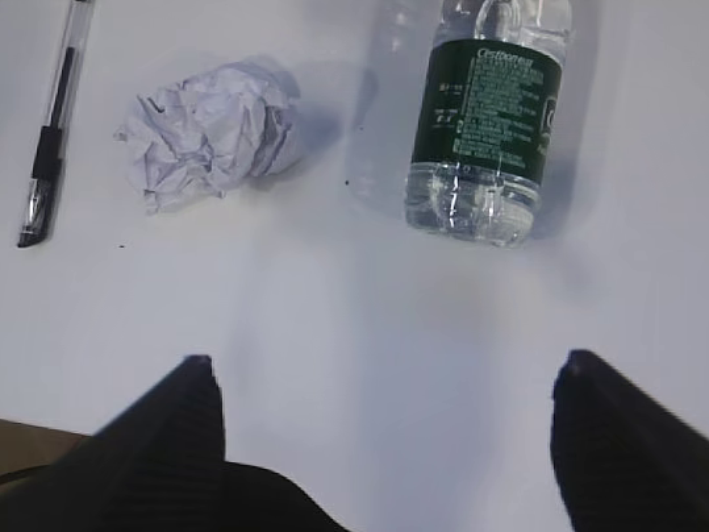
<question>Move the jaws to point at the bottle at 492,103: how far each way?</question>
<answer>4.9 cm right, 1.2 cm up</answer>
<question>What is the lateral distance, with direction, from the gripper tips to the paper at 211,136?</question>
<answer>7.3 cm left</answer>
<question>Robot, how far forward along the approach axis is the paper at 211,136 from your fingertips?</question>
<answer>About 18.4 cm</answer>
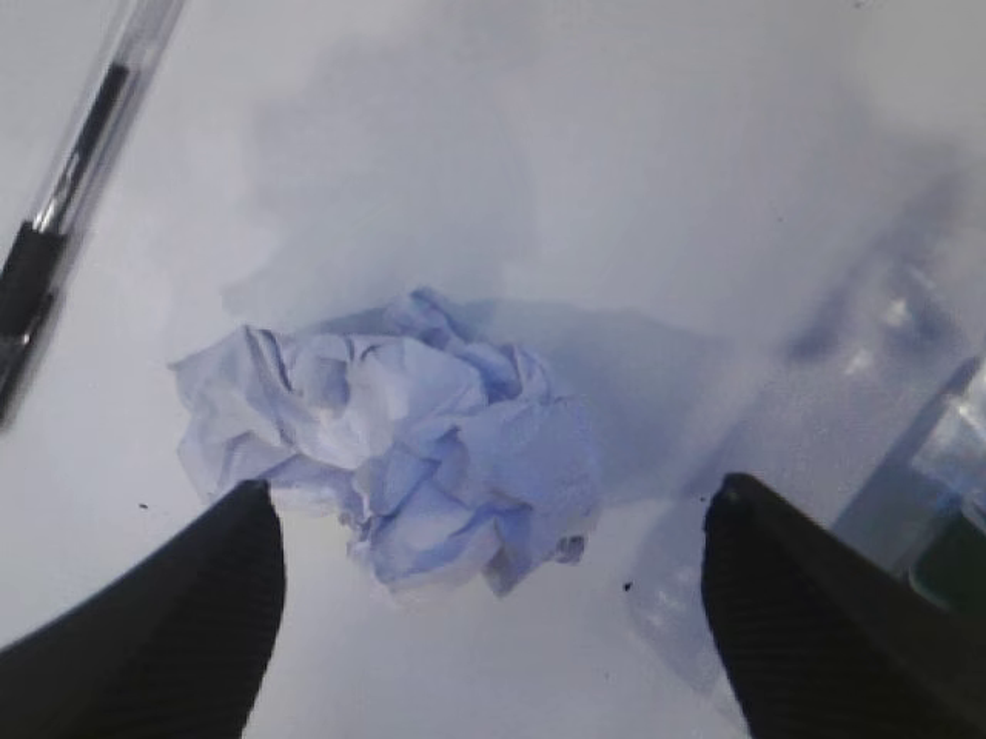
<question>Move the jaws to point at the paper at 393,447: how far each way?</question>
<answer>1.7 cm left, 0.0 cm up</answer>
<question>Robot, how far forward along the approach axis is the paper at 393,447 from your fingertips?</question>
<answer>About 1.6 cm</answer>
